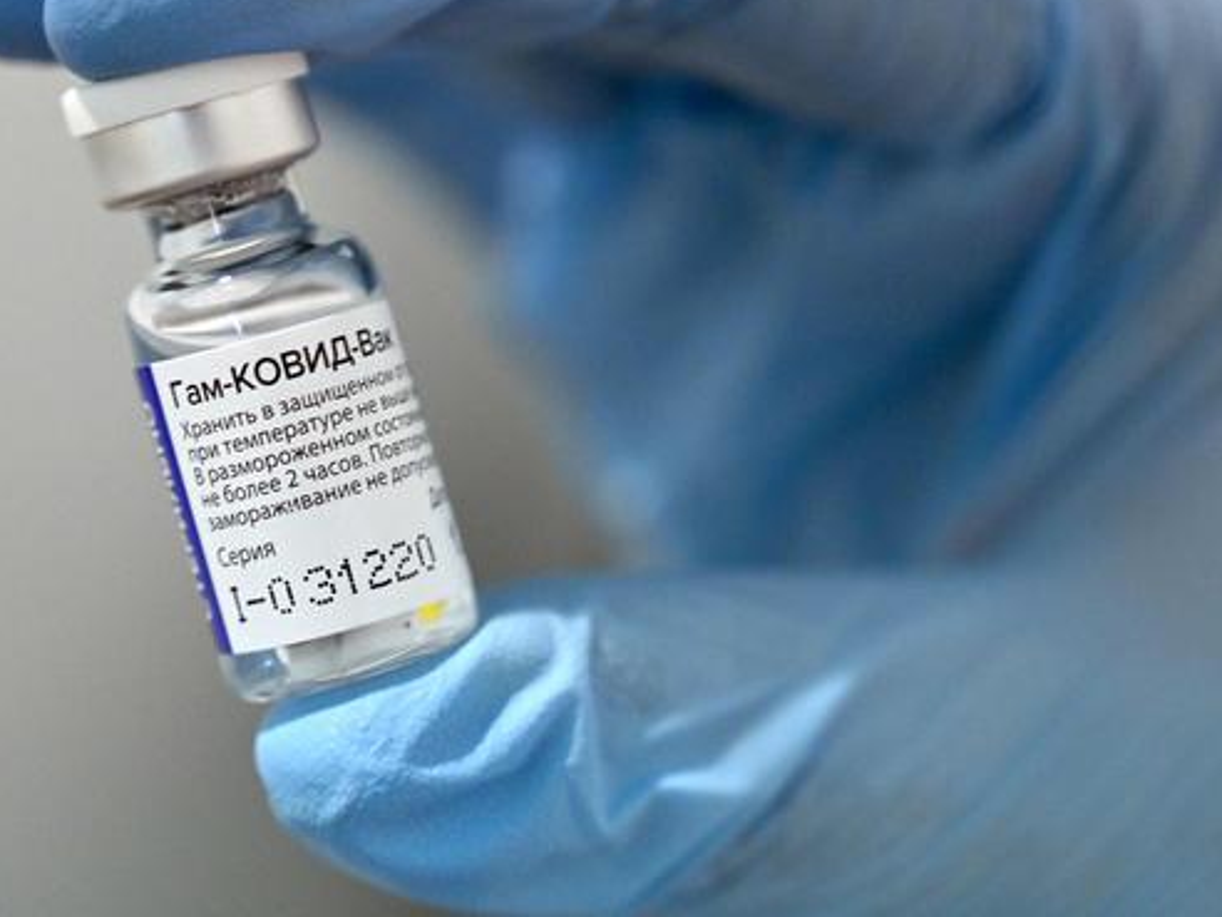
| closer: point column 838, row 219 or the metal crimp cap | the metal crimp cap |
| closer: point column 1059, row 592 or the vial neck | the vial neck |
| the vial base/point column 813, row 478 closer to camera | the vial base |
